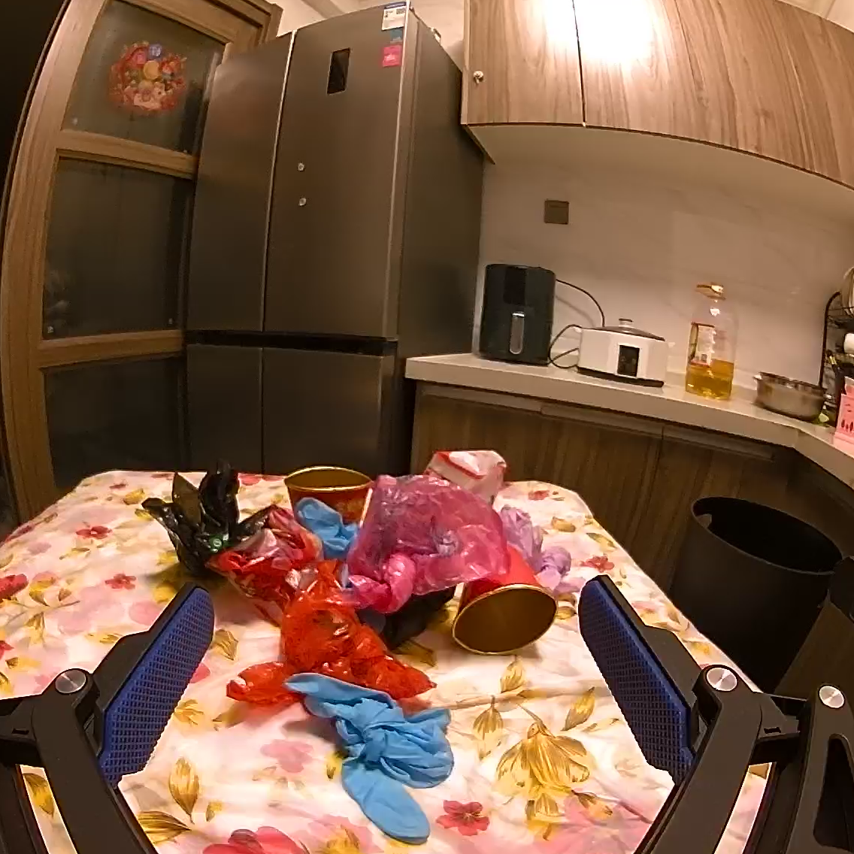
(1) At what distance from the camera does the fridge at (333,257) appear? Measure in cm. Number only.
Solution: 100.1
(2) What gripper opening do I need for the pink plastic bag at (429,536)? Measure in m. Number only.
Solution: 0.108
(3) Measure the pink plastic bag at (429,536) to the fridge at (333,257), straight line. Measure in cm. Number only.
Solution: 88.0
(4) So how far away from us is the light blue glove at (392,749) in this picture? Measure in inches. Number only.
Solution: 8.9
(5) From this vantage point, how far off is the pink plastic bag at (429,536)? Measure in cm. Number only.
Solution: 32.1
